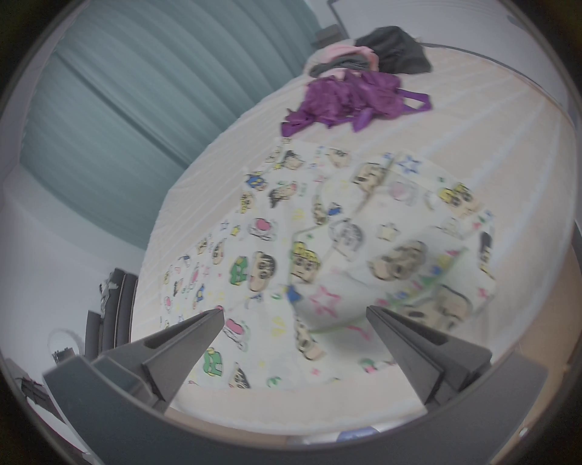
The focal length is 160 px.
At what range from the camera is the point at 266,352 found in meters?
0.152

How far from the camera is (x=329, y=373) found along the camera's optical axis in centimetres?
11.3

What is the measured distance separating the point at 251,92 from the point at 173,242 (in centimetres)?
129.9

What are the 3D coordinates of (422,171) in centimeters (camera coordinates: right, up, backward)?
(15.5, 7.1, -14.4)

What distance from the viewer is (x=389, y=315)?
0.225 feet

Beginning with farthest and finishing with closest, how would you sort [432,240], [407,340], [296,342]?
[296,342] > [432,240] > [407,340]

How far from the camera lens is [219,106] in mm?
1017

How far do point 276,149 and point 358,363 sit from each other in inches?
16.04

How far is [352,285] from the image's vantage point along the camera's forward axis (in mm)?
140

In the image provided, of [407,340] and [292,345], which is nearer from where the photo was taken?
[407,340]

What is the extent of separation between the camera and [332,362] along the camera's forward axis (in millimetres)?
117

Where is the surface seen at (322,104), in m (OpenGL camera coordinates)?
(0.070, 0.287, -0.289)

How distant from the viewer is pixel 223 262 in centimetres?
27.0

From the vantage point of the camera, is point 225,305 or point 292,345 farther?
point 225,305

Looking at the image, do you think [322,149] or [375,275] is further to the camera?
[322,149]

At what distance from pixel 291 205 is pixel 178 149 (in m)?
1.547

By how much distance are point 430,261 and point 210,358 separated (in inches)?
11.85

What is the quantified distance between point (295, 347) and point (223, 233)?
0.829 feet

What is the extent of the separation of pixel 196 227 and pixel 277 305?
37.2cm

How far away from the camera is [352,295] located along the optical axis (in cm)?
13.5

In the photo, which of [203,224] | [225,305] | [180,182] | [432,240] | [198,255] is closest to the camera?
[432,240]

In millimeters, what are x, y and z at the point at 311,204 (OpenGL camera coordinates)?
(29, 40, -220)

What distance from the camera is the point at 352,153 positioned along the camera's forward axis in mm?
212
